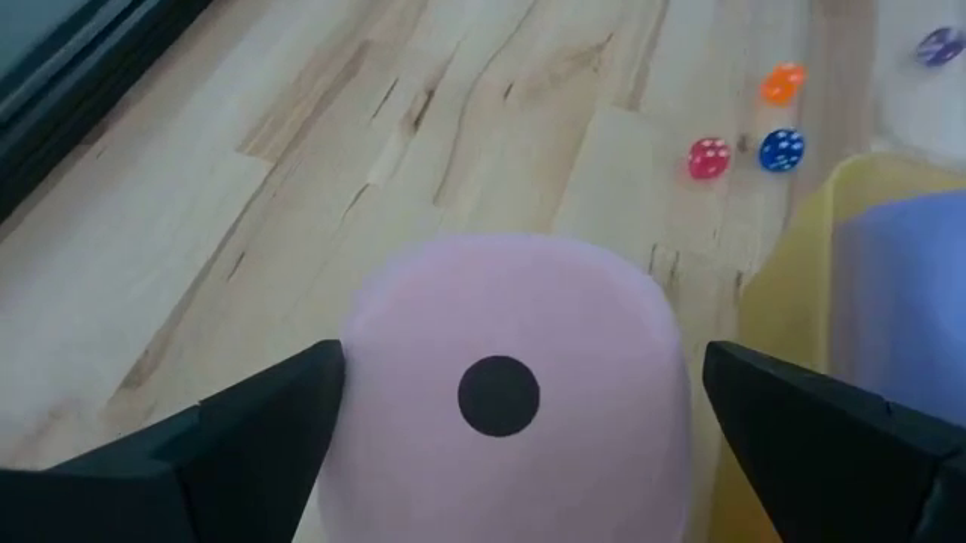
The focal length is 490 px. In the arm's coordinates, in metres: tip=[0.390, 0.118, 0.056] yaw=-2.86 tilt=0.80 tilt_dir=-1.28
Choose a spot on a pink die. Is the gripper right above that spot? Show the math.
Pink die: at (506, 394)
Where the gripper would land: (531, 361)
Gap right in the picture ~ -0.006 m
Gap up in the picture ~ -0.010 m
Picture right, in the arm's axes = (cos(yaw), sin(yaw)) = (cos(-2.86), sin(-2.86)) = (-0.961, -0.278)
Picture up, in the arm's axes = (-sin(yaw), cos(yaw)) = (0.278, -0.961)
Move = gap right * picture right + gap up * picture up = -0.006 * (-0.961, -0.278) + (-0.010) * (0.278, -0.961) = (0.003, 0.011) m
New position = tip + move = (0.390, 0.118) + (0.003, 0.011) = (0.393, 0.129) m
Distance to move = sqrt(0.003**2 + 0.011**2) = 0.011 m
Lined up (within 0.02 m)? 0.011 < 0.02, so yes
